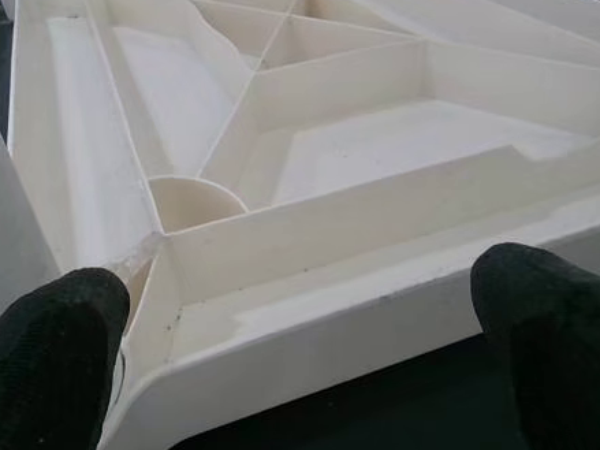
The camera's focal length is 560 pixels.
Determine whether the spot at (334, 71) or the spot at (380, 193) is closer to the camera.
The spot at (380, 193)

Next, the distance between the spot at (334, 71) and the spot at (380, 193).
11.9 centimeters

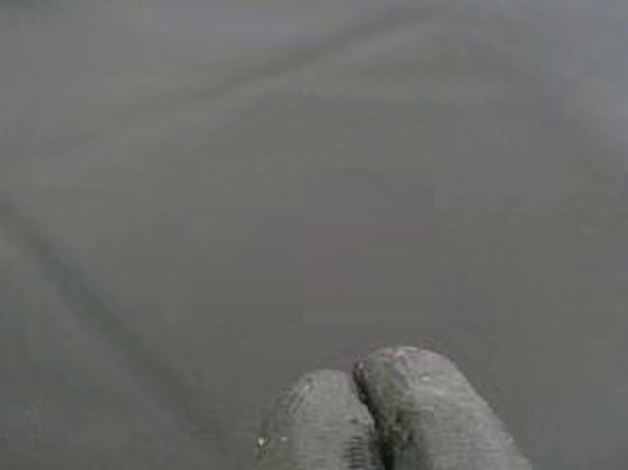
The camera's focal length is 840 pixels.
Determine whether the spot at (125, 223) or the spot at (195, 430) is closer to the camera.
The spot at (195, 430)

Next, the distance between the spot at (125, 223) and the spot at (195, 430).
10.3 centimeters

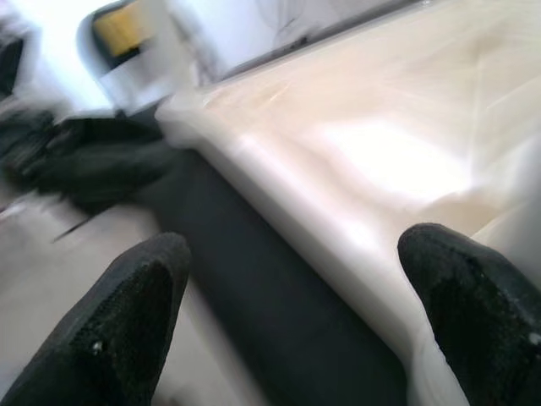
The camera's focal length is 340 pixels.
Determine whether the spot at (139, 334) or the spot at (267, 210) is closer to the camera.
The spot at (139, 334)

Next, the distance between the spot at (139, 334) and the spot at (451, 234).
7.7 centimeters

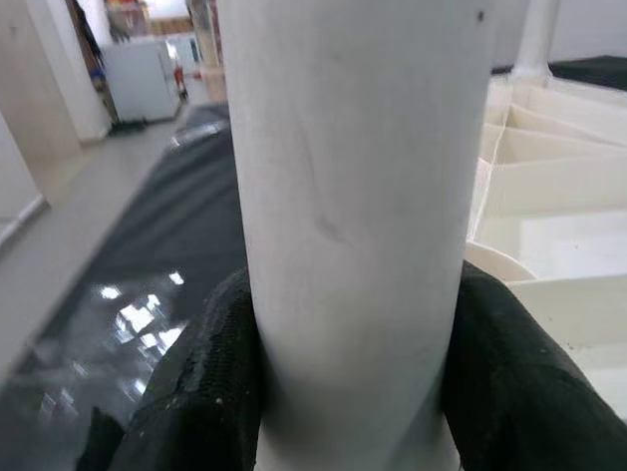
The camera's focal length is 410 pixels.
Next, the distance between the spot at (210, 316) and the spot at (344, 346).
2.5 centimeters

